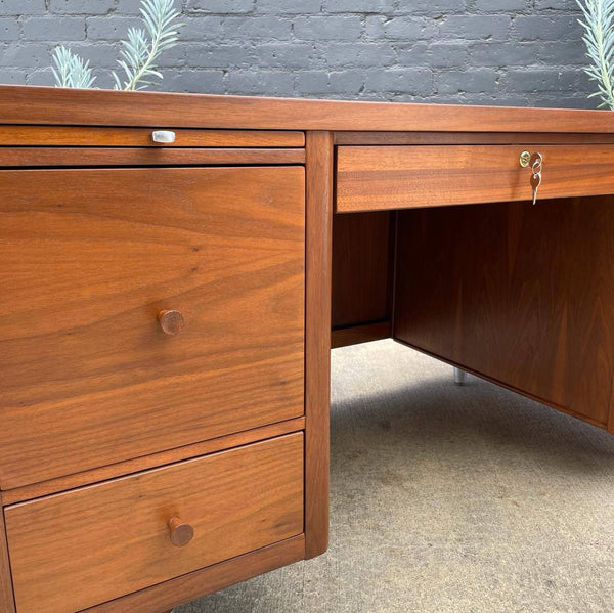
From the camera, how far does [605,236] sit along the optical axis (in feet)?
3.72

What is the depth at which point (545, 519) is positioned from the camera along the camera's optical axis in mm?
1035

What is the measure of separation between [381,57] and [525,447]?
4.02 feet

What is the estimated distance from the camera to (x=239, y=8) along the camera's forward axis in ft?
5.64

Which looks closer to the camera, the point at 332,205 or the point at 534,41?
the point at 332,205

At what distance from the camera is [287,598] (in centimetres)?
86

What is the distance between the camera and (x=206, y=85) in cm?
175

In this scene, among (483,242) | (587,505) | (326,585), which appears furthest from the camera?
(483,242)

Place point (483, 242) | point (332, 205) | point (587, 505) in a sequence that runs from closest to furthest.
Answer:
point (332, 205) < point (587, 505) < point (483, 242)

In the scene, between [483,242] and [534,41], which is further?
[534,41]

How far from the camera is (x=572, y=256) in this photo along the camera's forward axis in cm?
120

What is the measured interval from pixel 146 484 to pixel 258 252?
10.6 inches

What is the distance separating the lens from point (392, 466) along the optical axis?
3.99ft

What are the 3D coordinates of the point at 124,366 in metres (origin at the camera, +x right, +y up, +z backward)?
(-0.18, -0.06, -0.59)

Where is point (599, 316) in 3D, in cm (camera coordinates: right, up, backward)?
(56, -2, -116)

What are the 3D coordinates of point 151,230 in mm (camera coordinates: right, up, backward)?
(-148, 72, -576)

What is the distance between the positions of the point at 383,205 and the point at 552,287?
2.17 feet

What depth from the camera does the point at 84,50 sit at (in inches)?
65.9

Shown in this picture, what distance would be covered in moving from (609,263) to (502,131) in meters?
0.48

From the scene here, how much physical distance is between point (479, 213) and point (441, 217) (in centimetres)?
10

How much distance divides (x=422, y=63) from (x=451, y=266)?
0.80 meters

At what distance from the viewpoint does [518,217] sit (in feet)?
4.20

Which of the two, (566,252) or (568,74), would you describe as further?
(568,74)
